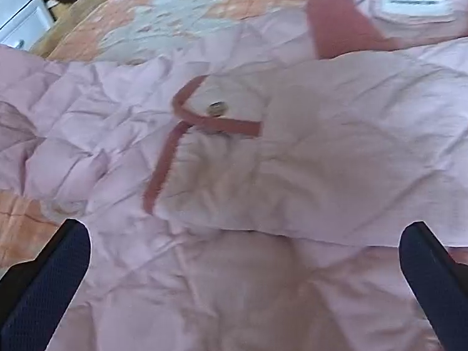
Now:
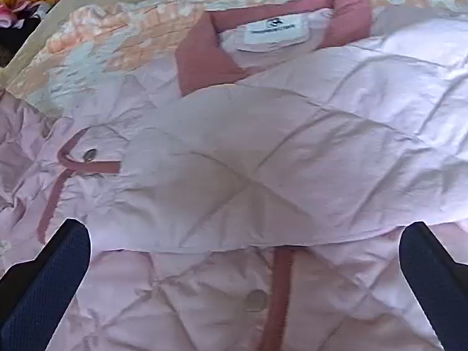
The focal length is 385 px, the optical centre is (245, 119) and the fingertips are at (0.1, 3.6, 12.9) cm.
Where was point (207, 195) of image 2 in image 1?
[384, 177]
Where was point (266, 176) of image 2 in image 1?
[454, 164]
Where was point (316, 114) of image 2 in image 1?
out of view
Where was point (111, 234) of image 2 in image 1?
[247, 212]
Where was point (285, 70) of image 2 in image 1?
[454, 49]
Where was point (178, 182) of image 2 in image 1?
[346, 157]
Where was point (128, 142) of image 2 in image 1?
[267, 100]
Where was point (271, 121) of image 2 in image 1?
[452, 103]
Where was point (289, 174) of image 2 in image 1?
out of view
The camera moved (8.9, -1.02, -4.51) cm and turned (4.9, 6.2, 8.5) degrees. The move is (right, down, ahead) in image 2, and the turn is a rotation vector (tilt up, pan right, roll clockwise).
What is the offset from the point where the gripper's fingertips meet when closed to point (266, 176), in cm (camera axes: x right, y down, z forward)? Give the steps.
In image 1: (454, 164)
Lens distortion: too large to triangulate
Depth by eye ≈ 24.9 cm
Right of the camera = (x - centre x) · depth / focal length = (266 - 245) · 24.9 / 385 = 1.4 cm
Down from the camera = (y - centre y) · depth / focal length = (176 - 119) · 24.9 / 385 = 3.7 cm
Offset = (right, down, depth) - fingertips = (1.4, 3.7, 24.9) - (0.1, 3.6, 12.9) = (1.3, 0.1, 12.0) cm
If I closed now, would that point be between the fingertips? no
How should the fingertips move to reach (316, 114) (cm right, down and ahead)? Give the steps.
In image 1: out of view, so can't triangulate
Depth by eye ≈ 27.8 cm
Right of the camera = (x - centre x) · depth / focal length = (316 - 245) · 27.8 / 385 = 5.1 cm
Down from the camera = (y - centre y) · depth / focal length = (114 - 119) · 27.8 / 385 = -0.4 cm
Offset = (right, down, depth) - fingertips = (5.1, -0.4, 27.8) - (0.1, 3.6, 12.9) = (5.0, -4.0, 14.9) cm
If I closed now, would that point be between the fingertips? no
